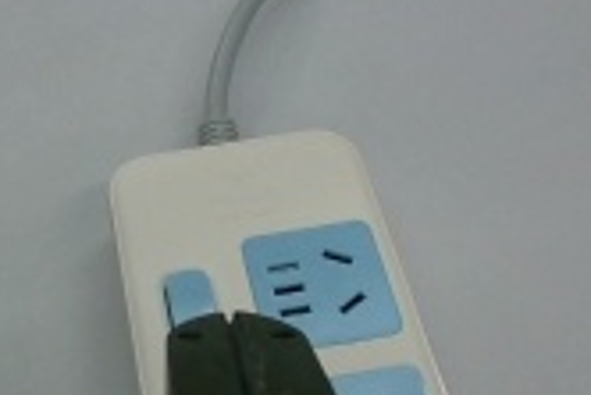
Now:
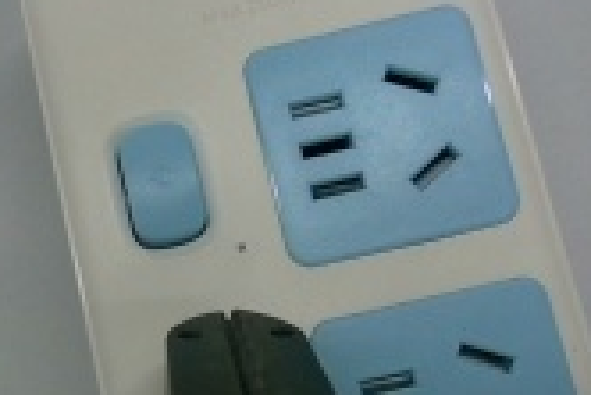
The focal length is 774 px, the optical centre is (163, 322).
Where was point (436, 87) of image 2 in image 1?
[352, 261]
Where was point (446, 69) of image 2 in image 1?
[358, 252]
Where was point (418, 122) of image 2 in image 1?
[342, 279]
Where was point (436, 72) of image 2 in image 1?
[352, 254]
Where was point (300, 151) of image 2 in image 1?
[273, 291]
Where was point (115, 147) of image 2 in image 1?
[163, 284]
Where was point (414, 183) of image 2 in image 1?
[341, 311]
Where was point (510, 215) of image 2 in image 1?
[398, 330]
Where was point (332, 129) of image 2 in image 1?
[292, 281]
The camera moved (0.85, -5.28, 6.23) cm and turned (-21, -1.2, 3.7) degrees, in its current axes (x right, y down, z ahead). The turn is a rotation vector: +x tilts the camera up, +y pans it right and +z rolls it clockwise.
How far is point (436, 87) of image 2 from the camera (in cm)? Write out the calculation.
Match in image 1: (352, 261)
Lens distortion: small
With the camera's turn undone = (352, 261) rotated by (21, 1.2, -3.7) degrees = (376, -63)
Disparity in y = -63 - 87 = -150 px
Pixels from centre = -63 - 322 = -385 px
Depth = (focal length * move down - pixels from centre * move ahead) / disparity = (774 * (-5.28) - (-385) * 6.23) / (-150) = (-4086.72 - (-2398.55)) / (-150) = -1688.17 / (-150) = 11.3 cm
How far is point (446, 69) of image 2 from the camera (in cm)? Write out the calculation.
Match in image 1: (358, 252)
Lens distortion: small
With the camera's turn undone = (358, 252) rotated by (21, 1.2, -3.7) degrees = (383, -75)
Disparity in y = -75 - 69 = -144 px
Pixels from centre = -75 - 322 = -397 px
Depth = (focal length * move down - pixels from centre * move ahead) / disparity = (774 * (-5.28) - (-397) * 6.23) / (-144) = (-4086.72 - (-2473.31)) / (-144) = -1613.41 / (-144) = 11.2 cm
